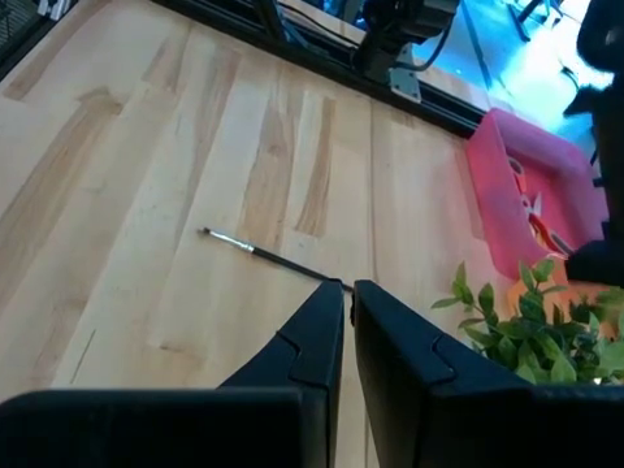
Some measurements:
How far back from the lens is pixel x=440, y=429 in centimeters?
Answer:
approximately 5.4 centimetres
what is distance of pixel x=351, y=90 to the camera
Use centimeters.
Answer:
approximately 60.2 centimetres
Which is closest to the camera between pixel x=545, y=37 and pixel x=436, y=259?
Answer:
pixel x=436, y=259
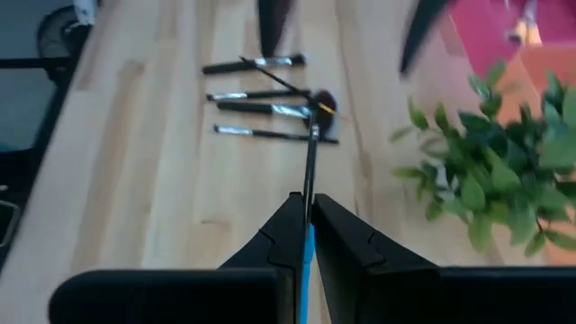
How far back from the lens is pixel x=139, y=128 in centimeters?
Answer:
approximately 36.3 centimetres
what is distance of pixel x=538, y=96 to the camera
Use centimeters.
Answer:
approximately 23.8 centimetres
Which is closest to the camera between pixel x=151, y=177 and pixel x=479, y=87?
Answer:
pixel x=479, y=87
